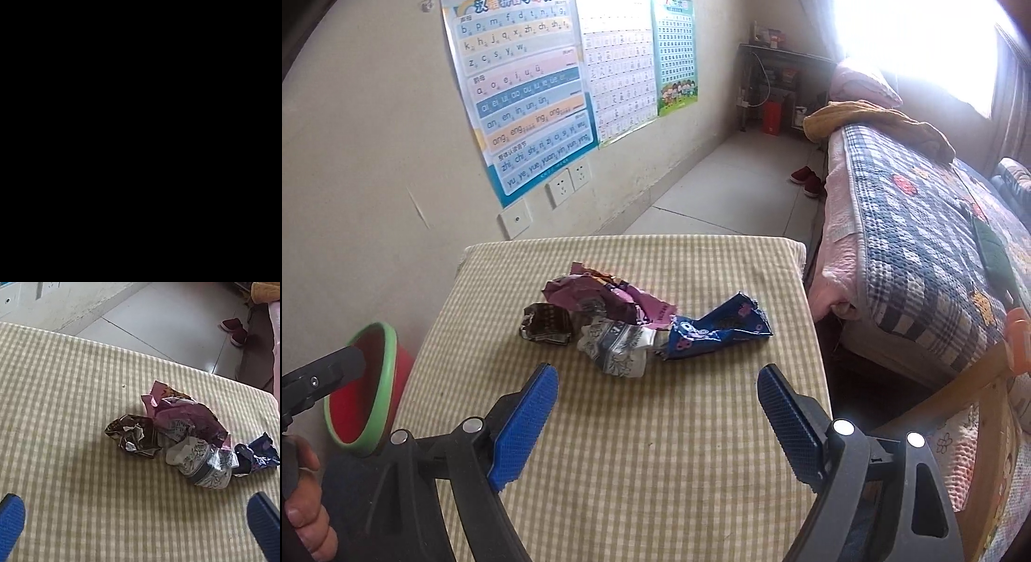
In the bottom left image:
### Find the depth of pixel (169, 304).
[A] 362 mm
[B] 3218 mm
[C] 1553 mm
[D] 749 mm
C

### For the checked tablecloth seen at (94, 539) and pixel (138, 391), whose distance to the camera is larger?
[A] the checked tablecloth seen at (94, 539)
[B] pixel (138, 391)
B

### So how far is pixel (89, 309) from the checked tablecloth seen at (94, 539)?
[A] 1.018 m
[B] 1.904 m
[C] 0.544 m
A

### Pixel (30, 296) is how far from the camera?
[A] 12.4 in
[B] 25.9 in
B

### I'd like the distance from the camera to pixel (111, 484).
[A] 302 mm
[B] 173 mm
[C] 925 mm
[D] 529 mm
A

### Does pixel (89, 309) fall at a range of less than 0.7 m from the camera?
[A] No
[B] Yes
A

